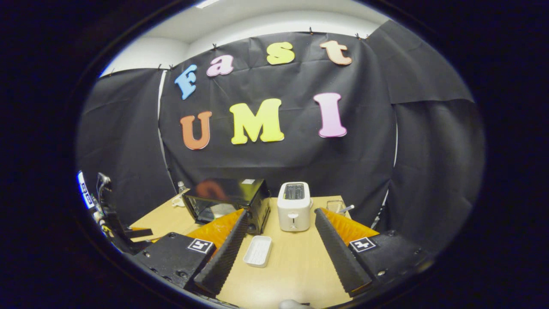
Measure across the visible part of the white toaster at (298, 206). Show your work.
True size ≈ 12.2 cm
Endpoints: (277, 206), (312, 206)
Size in the image = 312 − 277 = 35 px
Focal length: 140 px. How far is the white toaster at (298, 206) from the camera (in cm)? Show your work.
Distance from the camera = focal length × true size ÷ size in the image = 140 × 12.2 ÷ 35 = 48.8 cm
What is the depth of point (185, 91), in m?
0.826
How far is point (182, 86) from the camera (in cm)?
81.2
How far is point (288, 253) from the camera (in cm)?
35.8
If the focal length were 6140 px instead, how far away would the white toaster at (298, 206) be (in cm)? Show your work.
Distance from the camera = focal length × true size ÷ size in the image = 6140 × 12.2 ÷ 35 = 2140.2 cm
